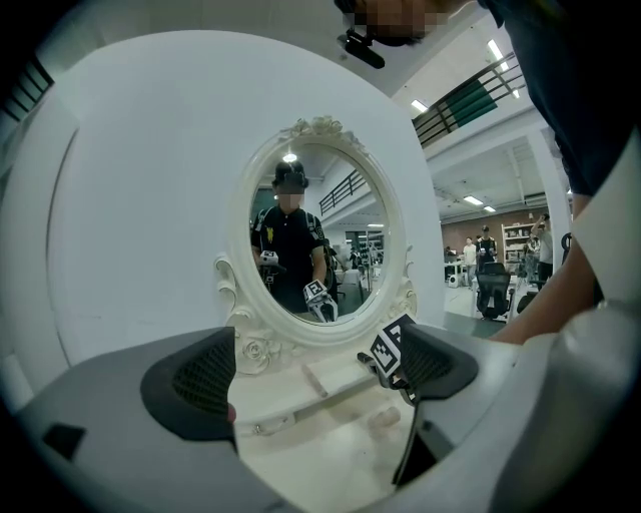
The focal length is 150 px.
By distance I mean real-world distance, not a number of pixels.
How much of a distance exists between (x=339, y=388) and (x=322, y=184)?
1.886 feet

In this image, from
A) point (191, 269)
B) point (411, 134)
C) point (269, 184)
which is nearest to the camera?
point (191, 269)

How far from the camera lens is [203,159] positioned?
12.68 inches

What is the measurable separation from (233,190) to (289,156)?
7.62 inches

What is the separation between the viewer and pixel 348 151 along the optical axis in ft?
1.516

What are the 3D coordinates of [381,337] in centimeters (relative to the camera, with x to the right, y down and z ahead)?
(9.6, 13.1, 20.8)

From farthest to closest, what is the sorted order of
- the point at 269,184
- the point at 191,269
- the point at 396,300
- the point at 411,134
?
the point at 411,134
the point at 396,300
the point at 269,184
the point at 191,269

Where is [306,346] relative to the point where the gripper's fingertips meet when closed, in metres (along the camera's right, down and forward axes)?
(-0.041, 0.204, 0.270)

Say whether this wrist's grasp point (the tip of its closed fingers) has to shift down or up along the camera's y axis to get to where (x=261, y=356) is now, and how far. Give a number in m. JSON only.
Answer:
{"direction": "down", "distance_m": 0.210}

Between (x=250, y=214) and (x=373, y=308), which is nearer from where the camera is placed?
(x=250, y=214)

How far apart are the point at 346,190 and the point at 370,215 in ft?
0.420

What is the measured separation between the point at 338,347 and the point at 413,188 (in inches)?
29.34

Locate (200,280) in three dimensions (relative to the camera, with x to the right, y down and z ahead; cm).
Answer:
(-29.2, 6.6, 31.5)

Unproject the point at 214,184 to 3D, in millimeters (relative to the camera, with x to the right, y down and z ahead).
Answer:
(-274, -181, 333)

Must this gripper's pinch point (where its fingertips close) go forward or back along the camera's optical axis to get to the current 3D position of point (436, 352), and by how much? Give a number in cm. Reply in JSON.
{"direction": "back", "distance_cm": 4.7}

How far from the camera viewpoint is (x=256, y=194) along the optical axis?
14.64 inches

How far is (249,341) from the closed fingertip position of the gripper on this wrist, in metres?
0.316

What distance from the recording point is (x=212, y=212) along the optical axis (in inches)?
13.01

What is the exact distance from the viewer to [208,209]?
1.076ft

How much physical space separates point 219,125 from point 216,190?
235mm

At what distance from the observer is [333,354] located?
1.332ft

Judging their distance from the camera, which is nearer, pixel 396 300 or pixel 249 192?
pixel 249 192

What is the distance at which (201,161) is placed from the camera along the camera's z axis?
1.052ft

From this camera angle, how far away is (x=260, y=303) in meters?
0.336

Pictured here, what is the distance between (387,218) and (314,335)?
18.43 inches

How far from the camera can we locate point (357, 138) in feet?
1.459
